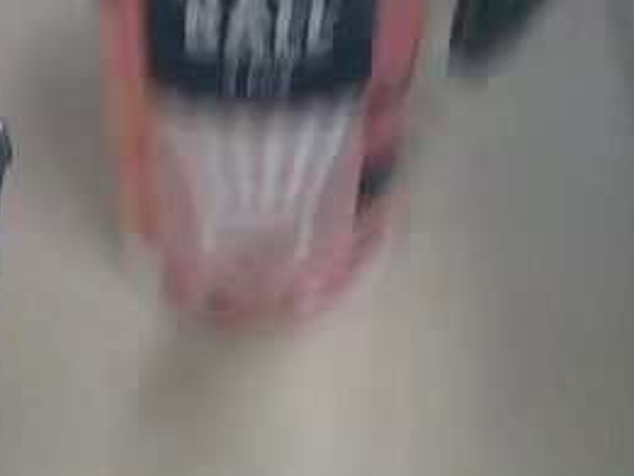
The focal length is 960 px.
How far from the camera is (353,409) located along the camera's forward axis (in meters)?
0.196

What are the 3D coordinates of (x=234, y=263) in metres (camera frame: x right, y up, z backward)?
(-0.017, -0.005, -0.195)

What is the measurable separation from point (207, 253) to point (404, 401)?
4.9 centimetres

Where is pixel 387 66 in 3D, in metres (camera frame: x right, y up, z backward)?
(0.013, 0.031, -0.172)

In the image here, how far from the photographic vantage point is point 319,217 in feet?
0.623

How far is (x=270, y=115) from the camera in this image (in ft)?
0.550

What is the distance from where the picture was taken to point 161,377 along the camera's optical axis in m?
0.198

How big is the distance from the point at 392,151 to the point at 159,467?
76mm

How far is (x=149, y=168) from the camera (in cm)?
18.4

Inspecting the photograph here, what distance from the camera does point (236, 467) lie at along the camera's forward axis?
184 millimetres

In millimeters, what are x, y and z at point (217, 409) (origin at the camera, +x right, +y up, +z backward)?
(-20, -33, -194)

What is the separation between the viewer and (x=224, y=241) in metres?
0.191

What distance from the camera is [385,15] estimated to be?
0.532ft

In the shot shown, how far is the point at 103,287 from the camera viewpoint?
21.5 centimetres
